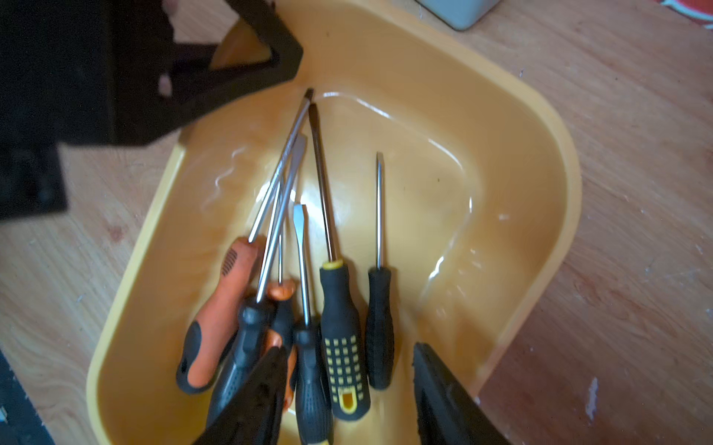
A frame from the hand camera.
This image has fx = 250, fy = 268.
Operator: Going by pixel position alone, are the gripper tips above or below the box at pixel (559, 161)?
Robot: below
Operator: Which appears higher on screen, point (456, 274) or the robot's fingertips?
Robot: point (456, 274)
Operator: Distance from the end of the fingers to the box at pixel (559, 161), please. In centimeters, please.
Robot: 10.9 cm
